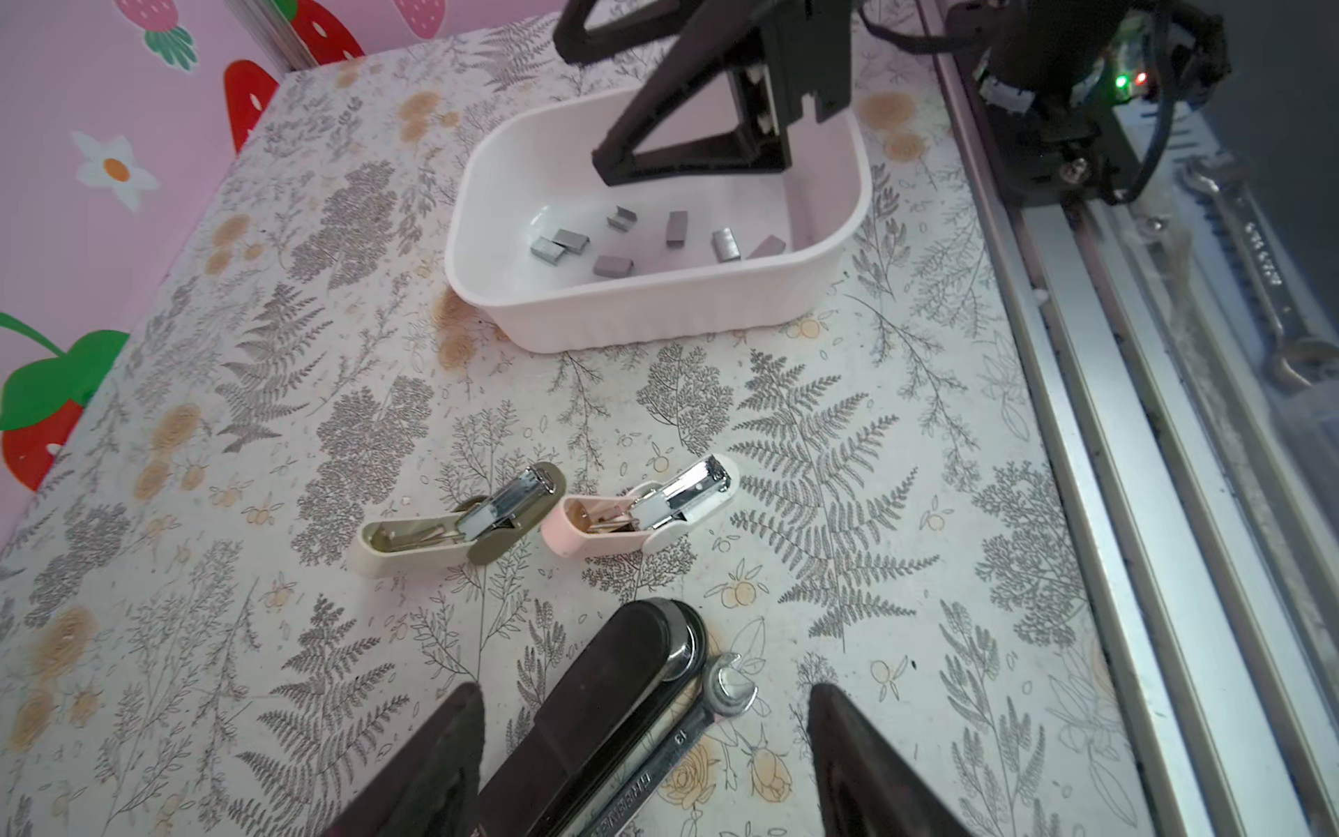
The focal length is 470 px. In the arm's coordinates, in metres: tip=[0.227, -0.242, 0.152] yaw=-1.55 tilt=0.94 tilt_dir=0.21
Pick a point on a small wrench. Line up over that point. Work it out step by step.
Small wrench: at (727, 692)
Where the gripper would land: (723, 693)
Offset right in the image ≈ 0.001 m
Offset up in the image ≈ 0.001 m
Image right, in the arm's axes = (cos(yaw), sin(yaw)) = (cos(-1.55), sin(-1.55)) = (0.021, -1.000)
Image up, in the arm's axes = (-sin(yaw), cos(yaw)) = (1.000, 0.021)
Move = offset right × image right + offset up × image up = 0.001 × (0.021, -1.000) + 0.001 × (1.000, 0.021) = (0.001, -0.001) m
New position = tip + move = (0.227, -0.242) + (0.001, -0.001) = (0.228, -0.243) m
Length of the move = √(0.001² + (-0.001)²) = 0.001 m
Lined up to begin with (within 0.02 m)? 0.001 < 0.02, so yes
